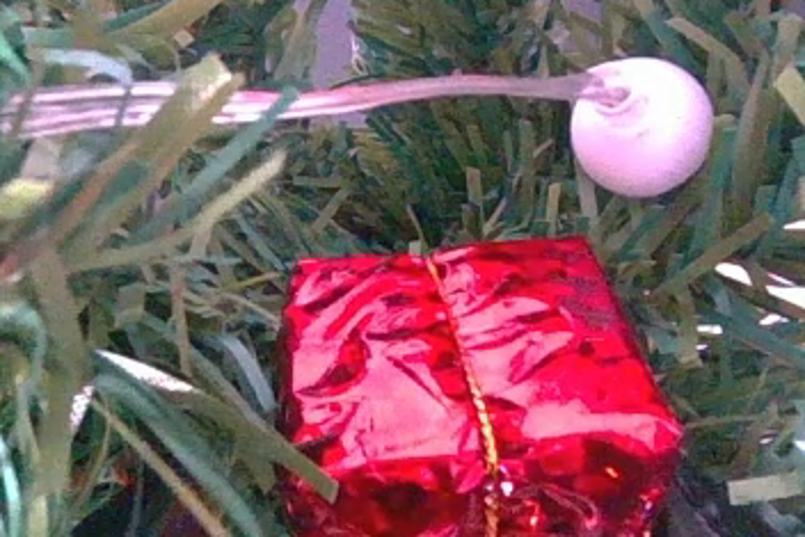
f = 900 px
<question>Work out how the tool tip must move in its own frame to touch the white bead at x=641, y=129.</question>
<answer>right by 2.3 centimetres, up by 3.6 centimetres and forward by 1.6 centimetres</answer>
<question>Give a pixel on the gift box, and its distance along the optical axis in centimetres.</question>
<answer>x=472, y=437, 7.9 centimetres</answer>
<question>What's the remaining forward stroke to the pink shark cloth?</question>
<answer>can't see any pink shark cloth</answer>
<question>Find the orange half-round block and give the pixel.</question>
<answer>no orange half-round block visible</answer>
